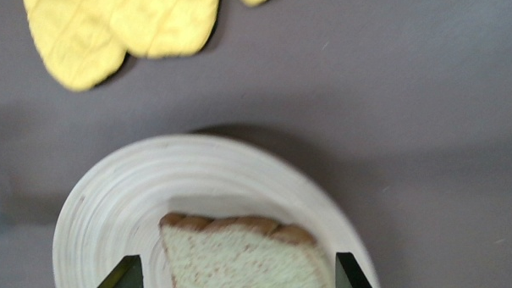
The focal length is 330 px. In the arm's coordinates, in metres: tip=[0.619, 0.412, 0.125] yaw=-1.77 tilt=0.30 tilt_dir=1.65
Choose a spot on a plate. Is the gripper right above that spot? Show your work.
Plate: at (111, 213)
Where the gripper would land: (280, 194)
Gap right in the image ≈ -0.158 m
Gap up in the image ≈ -0.032 m
Image right, in the arm's axes = (cos(yaw), sin(yaw)) = (cos(-1.77), sin(-1.77)) = (-0.198, -0.980)
Image up, in the arm's axes = (-sin(yaw), cos(yaw)) = (0.980, -0.198)
Move = gap right × image right + gap up × image up = -0.158 × (-0.198, -0.980) + (-0.032) × (0.980, -0.198) = (0.000, 0.161) m
Goal = tip + move = (0.619, 0.412) + (0.000, 0.161) = (0.619, 0.573) m
Distance to move = √(0.000² + 0.161²) = 0.161 m
Lined up (within 0.02 m)? 0.161 ≥ 0.02, so no
